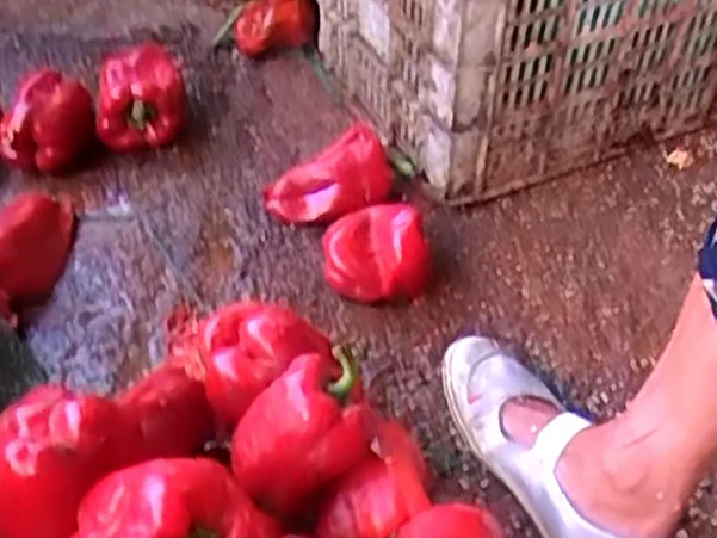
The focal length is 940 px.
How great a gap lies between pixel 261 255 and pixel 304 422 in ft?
1.137

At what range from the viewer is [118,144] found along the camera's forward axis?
104.2 centimetres

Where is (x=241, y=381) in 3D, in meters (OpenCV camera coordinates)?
(-0.087, 0.083, 0.721)

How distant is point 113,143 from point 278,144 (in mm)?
185

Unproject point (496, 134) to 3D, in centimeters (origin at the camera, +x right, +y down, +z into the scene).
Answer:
(14.4, -14.0, 96.4)

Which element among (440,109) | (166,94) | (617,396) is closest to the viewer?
(617,396)

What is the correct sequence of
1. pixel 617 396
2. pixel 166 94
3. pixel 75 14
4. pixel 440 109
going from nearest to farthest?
pixel 617 396, pixel 440 109, pixel 166 94, pixel 75 14

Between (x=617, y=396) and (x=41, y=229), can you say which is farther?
(x=41, y=229)

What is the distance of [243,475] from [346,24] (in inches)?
23.76

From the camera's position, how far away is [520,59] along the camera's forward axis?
2.952 ft

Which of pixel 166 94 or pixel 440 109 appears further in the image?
pixel 166 94

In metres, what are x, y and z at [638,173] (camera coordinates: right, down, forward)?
(0.323, -0.109, 1.055)

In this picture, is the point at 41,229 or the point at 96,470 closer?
the point at 96,470

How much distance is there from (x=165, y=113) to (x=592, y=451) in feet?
2.020

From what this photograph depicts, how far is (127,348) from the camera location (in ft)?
2.911

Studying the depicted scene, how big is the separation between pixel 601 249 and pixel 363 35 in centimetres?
36.6

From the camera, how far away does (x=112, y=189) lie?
1026mm

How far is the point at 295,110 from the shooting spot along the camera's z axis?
1.154m

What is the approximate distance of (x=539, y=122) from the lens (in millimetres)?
980

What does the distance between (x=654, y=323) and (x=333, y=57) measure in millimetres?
519

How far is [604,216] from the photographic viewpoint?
101.5cm

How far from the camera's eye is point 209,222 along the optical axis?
101.4cm

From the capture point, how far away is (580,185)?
1.048 m
